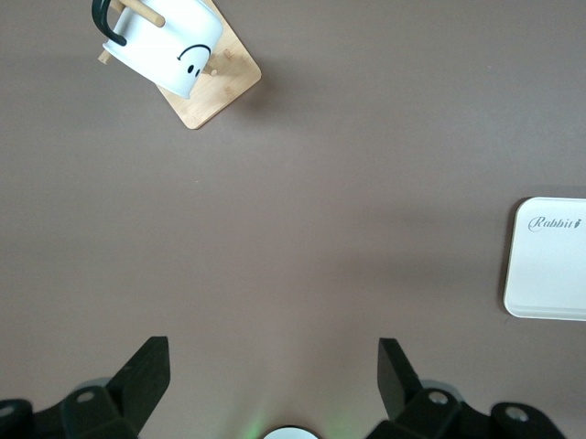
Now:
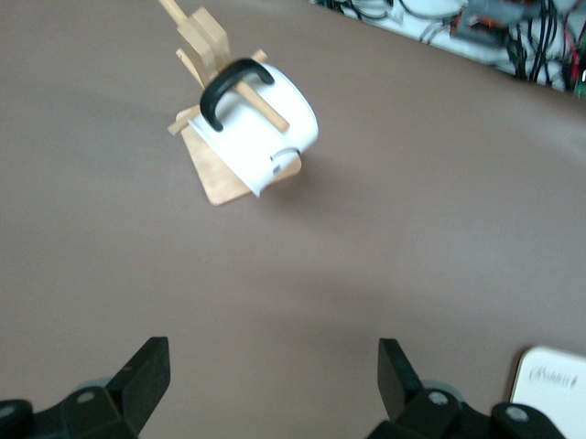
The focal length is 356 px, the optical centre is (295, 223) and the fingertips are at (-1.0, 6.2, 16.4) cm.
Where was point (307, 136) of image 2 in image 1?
[207, 30]
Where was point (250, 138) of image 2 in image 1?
[152, 44]
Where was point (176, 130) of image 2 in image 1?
[105, 60]
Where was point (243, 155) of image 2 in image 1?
[152, 62]
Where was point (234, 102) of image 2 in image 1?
[129, 14]
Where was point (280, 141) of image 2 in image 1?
[180, 40]
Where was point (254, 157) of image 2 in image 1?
[162, 62]
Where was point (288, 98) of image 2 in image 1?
out of view
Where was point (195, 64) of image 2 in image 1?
out of view
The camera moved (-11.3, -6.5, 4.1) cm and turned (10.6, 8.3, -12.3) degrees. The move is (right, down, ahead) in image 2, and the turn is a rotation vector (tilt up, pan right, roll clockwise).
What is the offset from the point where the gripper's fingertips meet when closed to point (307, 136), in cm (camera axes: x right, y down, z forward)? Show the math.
In image 1: (207, 30)
Lens distortion: small
Corrected for the turn = (207, 30) rotated by (-10.6, -8.3, 12.3) degrees = (195, 84)
Shift in x = 195 − 307 = -112 px
Pixels from centre = 195 − 295 = -100 px
Depth = (focal length × move right − pixels from centre × move ahead) / shift = (356 × (-11.3) − (-100) × 4.1) / (-112) = (-4022.8 − (-410)) / (-112) = -3612.8 / (-112) = 32.3 cm
Right of the camera = (x − centre x) × depth / focal length = (307 − 295) × 32.3 / 356 = 1.1 cm
Down from the camera = (y − centre y) × depth / focal length = (136 − 223) × 32.3 / 356 = -7.9 cm
Offset = (right, down, depth) − fingertips = (1.1, -7.9, 32.3) − (-1.0, 6.2, 16.4) = (2.1, -14.1, 15.9) cm
Between the fingers? no
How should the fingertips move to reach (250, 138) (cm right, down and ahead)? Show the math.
In image 1: (152, 44)
Lens distortion: small
Corrected for the turn = (152, 44) rotated by (-10.6, -8.3, 12.3) degrees = (138, 81)
Shift in x = 138 − 250 = -112 px
Pixels from centre = 138 − 295 = -157 px
Depth = (focal length × move right − pixels from centre × move ahead) / shift = (356 × (-11.3) − (-157) × 4.1) / (-112) = (-4022.8 − (-643.7)) / (-112) = -3379.1 / (-112) = 30.2 cm
Right of the camera = (x − centre x) × depth / focal length = (250 − 295) × 30.2 / 356 = -3.8 cm
Down from the camera = (y − centre y) × depth / focal length = (138 − 223) × 30.2 / 356 = -7.2 cm
Offset = (right, down, depth) − fingertips = (-3.8, -7.2, 30.2) − (-1.0, 6.2, 16.4) = (-2.8, -13.4, 13.8) cm
Between the fingers? no
